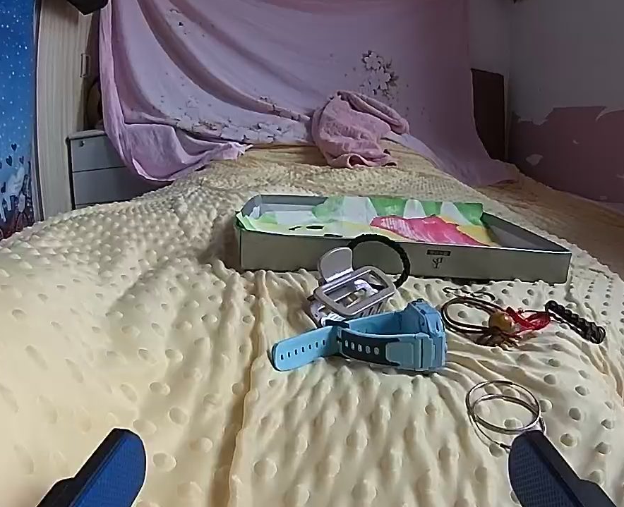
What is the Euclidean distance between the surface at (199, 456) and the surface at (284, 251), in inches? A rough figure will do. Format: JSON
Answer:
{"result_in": 9}
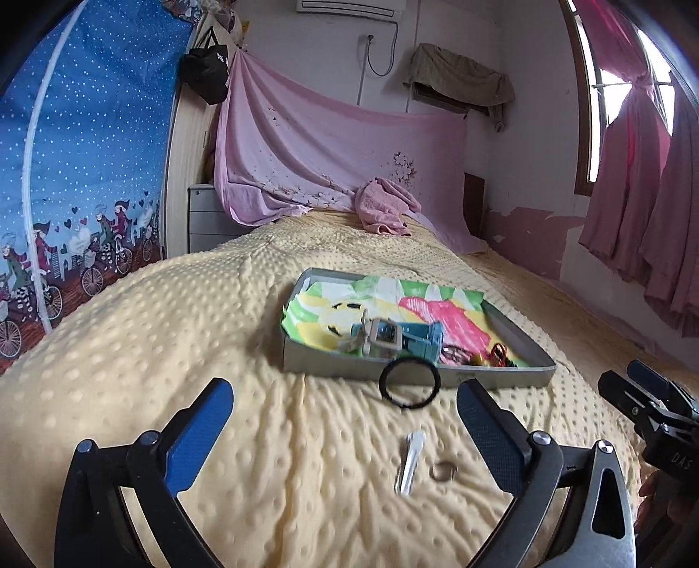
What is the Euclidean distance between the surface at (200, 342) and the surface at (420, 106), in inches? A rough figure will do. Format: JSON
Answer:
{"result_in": 79}
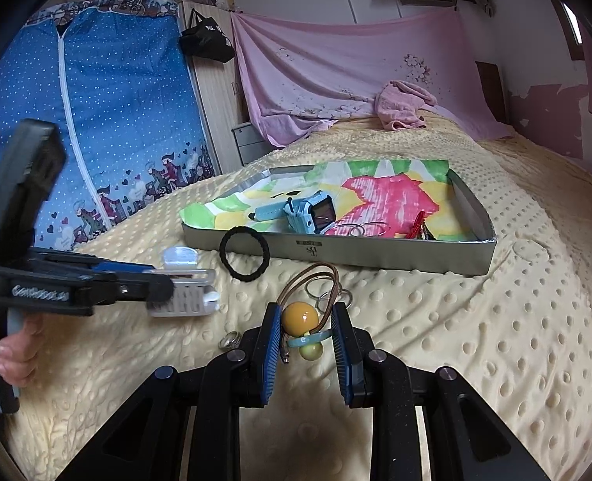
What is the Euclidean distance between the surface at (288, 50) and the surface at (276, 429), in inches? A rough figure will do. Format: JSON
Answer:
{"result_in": 76}
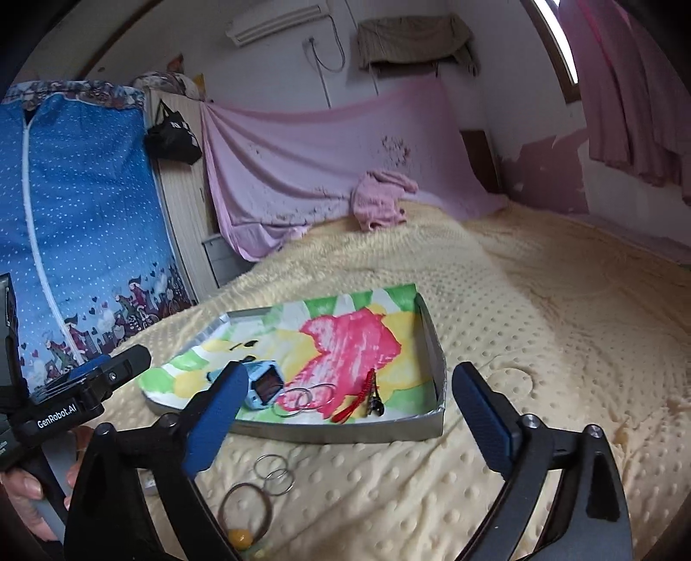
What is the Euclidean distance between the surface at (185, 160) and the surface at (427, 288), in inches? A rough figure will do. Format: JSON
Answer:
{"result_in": 60}
